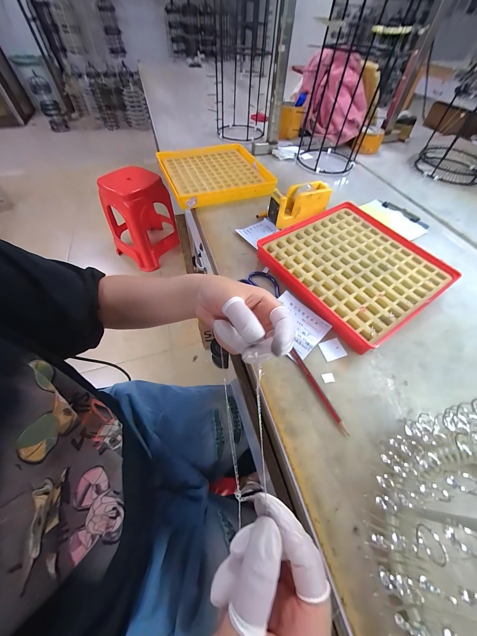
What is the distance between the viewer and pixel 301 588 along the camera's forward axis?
0.122 metres

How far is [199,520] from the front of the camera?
360mm

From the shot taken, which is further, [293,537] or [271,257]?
[271,257]

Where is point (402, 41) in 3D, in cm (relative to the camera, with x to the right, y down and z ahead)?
(34.0, -57.4, 45.7)

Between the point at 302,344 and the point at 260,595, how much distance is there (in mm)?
259

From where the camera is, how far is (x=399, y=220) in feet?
1.769

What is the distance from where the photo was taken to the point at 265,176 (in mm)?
584

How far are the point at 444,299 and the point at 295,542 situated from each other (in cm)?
46.0

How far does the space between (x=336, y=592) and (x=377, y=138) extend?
0.991 meters

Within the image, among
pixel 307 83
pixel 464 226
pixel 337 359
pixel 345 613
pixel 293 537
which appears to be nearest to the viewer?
pixel 293 537

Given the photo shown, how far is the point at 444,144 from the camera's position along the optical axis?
70.2 centimetres

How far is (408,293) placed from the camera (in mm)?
380

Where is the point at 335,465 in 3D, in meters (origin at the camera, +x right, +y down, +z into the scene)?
(0.111, 0.169, 0.252)

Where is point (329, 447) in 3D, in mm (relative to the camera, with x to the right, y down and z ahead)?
(109, 154, 263)

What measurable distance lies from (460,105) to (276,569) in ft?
3.353

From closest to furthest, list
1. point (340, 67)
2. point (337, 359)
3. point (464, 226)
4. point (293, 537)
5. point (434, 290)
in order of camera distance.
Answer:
point (293, 537)
point (337, 359)
point (434, 290)
point (464, 226)
point (340, 67)

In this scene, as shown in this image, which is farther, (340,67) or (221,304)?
(340,67)

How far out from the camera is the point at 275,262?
0.392m

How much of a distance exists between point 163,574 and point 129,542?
0.202ft

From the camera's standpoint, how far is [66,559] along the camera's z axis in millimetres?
209

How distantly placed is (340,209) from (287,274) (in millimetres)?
246

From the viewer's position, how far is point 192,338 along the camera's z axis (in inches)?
43.37
